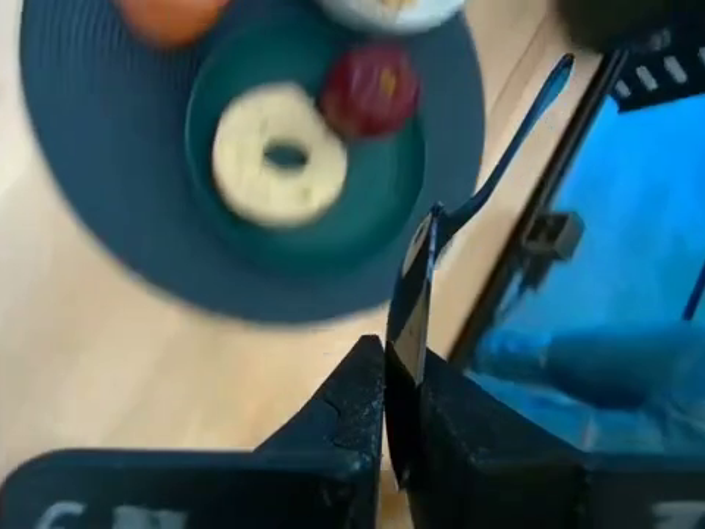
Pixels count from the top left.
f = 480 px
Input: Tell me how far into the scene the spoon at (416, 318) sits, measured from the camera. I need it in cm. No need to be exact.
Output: Approx. 10 centimetres.
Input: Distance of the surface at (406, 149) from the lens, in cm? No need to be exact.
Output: Approx. 42 centimetres.
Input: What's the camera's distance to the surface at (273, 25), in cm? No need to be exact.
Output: Approx. 35 centimetres.
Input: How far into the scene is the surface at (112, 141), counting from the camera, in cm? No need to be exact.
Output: Approx. 32 centimetres.
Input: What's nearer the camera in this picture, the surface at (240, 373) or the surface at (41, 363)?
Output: The surface at (41, 363).
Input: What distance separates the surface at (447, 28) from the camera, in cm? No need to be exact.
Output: Approx. 45 centimetres.
